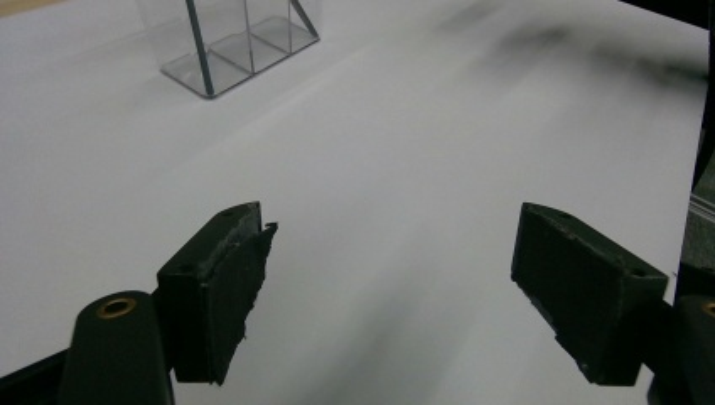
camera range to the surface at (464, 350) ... 170 mm
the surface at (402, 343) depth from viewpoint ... 169 mm
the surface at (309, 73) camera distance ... 294 mm
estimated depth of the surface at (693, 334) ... 60 mm
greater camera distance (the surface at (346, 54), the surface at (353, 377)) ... the surface at (346, 54)
